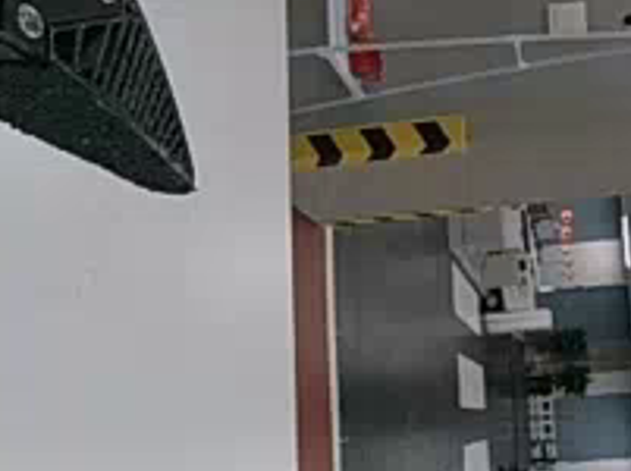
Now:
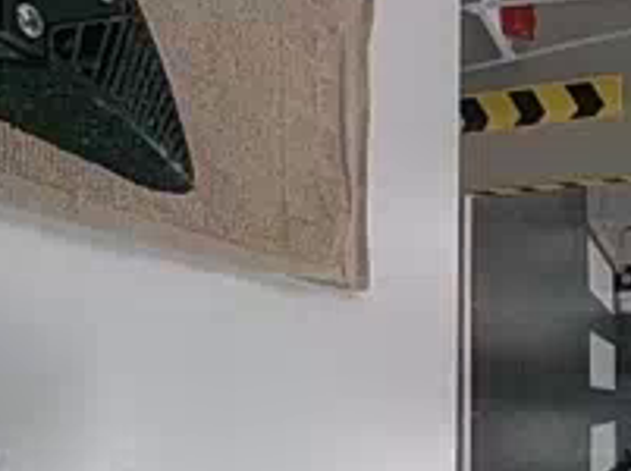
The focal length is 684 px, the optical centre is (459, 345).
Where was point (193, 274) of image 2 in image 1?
[42, 319]
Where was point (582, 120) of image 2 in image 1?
[430, 156]
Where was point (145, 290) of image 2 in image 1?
[1, 333]
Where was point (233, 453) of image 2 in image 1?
[83, 466]
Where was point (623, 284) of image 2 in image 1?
[488, 306]
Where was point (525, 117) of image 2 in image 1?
[377, 153]
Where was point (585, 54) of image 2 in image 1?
[430, 96]
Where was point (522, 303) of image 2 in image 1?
[388, 328]
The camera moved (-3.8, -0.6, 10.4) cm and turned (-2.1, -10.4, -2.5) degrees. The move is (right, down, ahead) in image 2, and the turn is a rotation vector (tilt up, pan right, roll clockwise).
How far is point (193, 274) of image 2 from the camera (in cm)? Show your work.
In image 1: (42, 319)
Lens distortion: small
Without the rotation = (42, 319) rotated by (2.1, 10.4, 2.5) degrees = (198, 283)
Shift in y = 283 - 274 = 9 px, too small to triangulate
Depth ≈ 32.3 cm
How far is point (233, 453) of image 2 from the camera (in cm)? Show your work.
In image 1: (83, 466)
Lens distortion: small
Without the rotation = (83, 466) rotated by (2.1, 10.4, 2.5) degrees = (229, 419)
Shift in y = 419 - 453 = -34 px
Pixels from centre = 419 - 345 = 74 px
Depth = (focal length · move down - pixels from centre · move ahead) / shift = (684 · (-0.6) - 74 · 10.4) / (-34) = (-410.4 - 769.6) / (-34) = -1180 / (-34) = 34.7 cm
